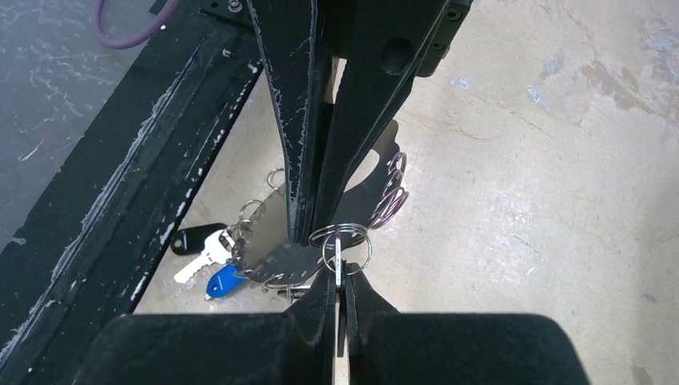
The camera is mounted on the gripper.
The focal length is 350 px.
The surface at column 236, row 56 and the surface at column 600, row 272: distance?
368 mm
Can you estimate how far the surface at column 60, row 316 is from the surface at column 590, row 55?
514 mm
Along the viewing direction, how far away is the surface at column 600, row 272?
274 mm
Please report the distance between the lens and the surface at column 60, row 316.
256 mm
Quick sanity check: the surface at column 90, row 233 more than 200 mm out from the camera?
Yes
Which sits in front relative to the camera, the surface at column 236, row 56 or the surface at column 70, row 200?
The surface at column 70, row 200
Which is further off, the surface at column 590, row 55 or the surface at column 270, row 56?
The surface at column 590, row 55
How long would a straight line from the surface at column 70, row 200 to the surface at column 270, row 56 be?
282 mm
